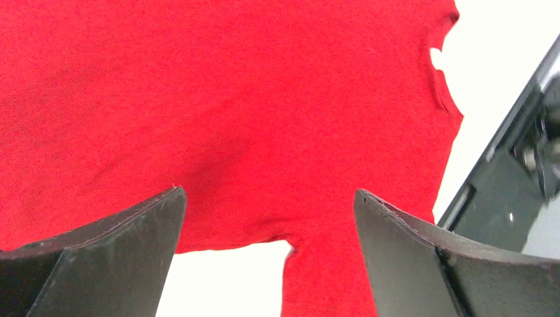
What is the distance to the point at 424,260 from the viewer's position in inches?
2.98

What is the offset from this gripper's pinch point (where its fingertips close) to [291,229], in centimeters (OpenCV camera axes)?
(2.1, 6.2, 18.4)

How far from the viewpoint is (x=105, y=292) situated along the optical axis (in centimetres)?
8.2

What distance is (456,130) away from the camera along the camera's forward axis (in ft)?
1.413

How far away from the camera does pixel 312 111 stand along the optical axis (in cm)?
35.6

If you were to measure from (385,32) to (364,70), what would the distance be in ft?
0.229

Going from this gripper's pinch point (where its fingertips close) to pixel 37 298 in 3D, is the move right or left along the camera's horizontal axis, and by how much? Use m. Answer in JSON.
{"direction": "left", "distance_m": 0.047}

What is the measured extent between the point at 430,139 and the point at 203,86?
1.058 feet

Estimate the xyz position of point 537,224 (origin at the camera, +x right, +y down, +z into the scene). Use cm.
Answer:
(44.3, 10.7, 48.2)

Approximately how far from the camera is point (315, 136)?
35.4 cm

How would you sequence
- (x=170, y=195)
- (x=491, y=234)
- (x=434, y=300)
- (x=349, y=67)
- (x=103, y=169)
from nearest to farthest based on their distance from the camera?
(x=434, y=300), (x=170, y=195), (x=103, y=169), (x=349, y=67), (x=491, y=234)

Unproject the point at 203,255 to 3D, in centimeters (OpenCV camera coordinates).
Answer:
(-8.0, 10.0, 30.5)

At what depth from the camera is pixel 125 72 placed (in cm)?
28.7

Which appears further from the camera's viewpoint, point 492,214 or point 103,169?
point 492,214

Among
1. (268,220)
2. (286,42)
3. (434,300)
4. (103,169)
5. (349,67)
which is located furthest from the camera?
(349,67)

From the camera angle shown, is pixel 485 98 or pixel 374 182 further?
pixel 485 98

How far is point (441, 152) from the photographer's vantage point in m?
0.420

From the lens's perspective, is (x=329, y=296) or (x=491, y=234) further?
(x=491, y=234)

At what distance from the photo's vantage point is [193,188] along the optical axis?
0.994 ft

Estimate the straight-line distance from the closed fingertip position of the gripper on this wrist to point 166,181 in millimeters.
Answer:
182

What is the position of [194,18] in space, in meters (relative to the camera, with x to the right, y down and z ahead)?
(-0.092, -0.158, 0.313)

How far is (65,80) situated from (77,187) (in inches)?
4.07

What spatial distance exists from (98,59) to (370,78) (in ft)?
1.055

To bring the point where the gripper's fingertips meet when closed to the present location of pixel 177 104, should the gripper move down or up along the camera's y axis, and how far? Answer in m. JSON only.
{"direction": "up", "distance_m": 0.079}

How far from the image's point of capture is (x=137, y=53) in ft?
0.956

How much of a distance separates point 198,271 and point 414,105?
1.164ft

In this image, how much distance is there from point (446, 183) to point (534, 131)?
214mm
